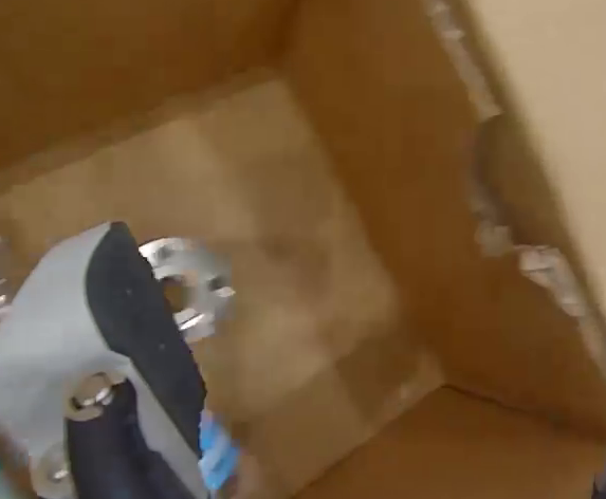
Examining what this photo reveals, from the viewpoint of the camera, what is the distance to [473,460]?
0.755ft

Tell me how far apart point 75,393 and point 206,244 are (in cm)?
20.6

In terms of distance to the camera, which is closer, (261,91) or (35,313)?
(35,313)

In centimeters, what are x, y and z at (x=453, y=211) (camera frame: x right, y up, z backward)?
(6.6, 1.7, -21.6)

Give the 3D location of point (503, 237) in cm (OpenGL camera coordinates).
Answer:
(8.0, 0.5, -19.3)

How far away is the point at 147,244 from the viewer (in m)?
0.275

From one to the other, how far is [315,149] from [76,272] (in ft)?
0.730

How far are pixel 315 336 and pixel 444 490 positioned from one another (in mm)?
113

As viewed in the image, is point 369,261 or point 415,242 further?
point 369,261

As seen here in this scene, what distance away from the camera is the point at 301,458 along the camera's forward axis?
0.294m

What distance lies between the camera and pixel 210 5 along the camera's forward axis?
0.214m

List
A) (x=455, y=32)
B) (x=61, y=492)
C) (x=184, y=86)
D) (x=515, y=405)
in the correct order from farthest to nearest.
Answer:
(x=184, y=86) > (x=515, y=405) > (x=455, y=32) > (x=61, y=492)

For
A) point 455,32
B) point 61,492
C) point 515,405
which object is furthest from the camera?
point 515,405

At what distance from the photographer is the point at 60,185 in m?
0.279

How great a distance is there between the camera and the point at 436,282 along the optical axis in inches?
10.34

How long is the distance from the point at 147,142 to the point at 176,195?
0.105 feet

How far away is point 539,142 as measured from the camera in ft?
0.548

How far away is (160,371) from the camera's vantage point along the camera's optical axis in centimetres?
10.1

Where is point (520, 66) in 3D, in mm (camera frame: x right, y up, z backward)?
(76, 65, -167)

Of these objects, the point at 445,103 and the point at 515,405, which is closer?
the point at 445,103

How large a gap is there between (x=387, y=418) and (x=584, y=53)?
9.05 inches

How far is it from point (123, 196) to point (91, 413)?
217 millimetres

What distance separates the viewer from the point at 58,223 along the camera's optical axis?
27.7cm
